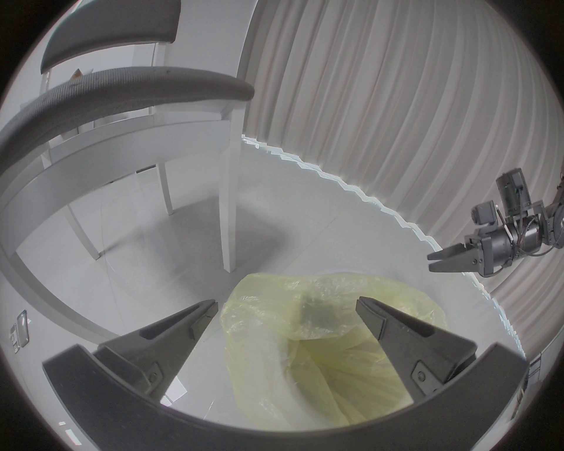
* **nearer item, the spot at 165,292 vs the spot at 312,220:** spot at 165,292
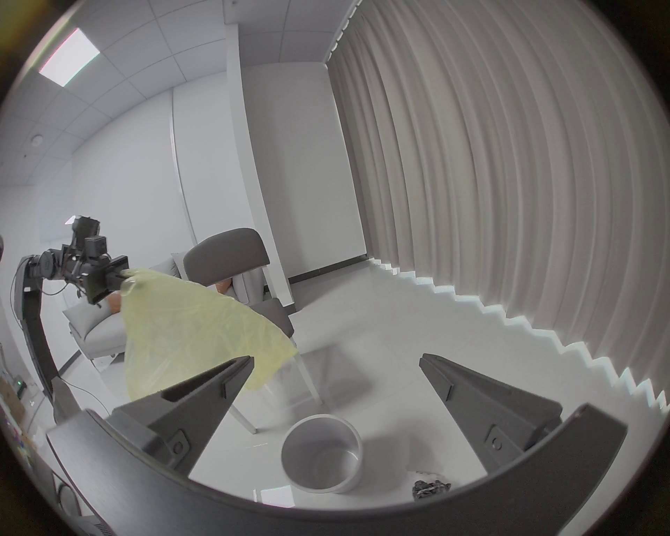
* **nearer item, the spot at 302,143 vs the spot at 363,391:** spot at 363,391
